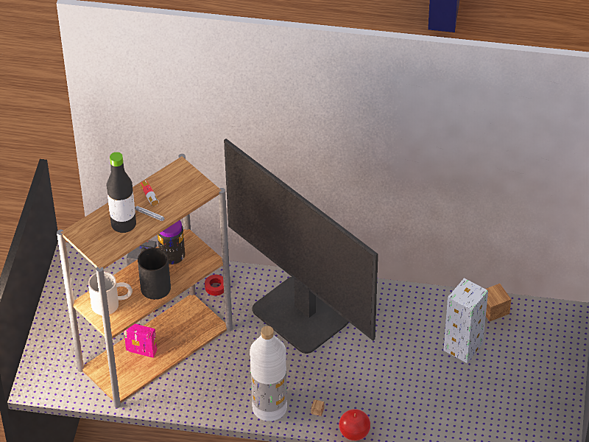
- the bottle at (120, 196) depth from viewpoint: 4.58 m
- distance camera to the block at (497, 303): 5.14 m
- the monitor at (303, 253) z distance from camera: 4.98 m
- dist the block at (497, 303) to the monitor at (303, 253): 0.55 m
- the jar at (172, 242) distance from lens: 4.89 m
